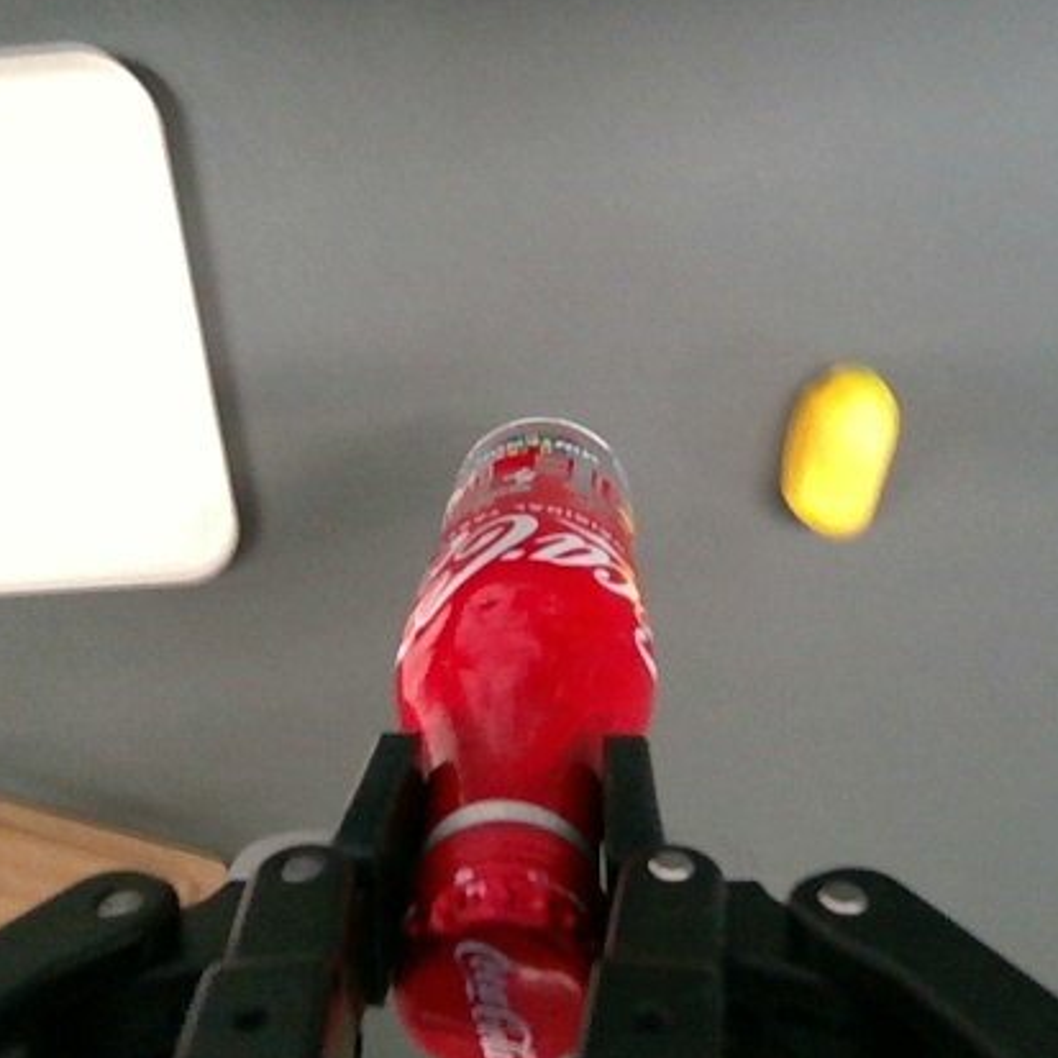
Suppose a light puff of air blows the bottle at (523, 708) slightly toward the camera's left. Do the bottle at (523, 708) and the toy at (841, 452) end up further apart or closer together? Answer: Further apart.
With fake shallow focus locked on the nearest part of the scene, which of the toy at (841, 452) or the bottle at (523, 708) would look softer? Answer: The toy.
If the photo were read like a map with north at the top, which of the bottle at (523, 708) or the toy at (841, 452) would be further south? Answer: The bottle.
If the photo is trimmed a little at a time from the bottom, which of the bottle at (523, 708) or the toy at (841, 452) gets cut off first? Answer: The bottle.
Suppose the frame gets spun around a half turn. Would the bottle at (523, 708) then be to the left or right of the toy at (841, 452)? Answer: Right.
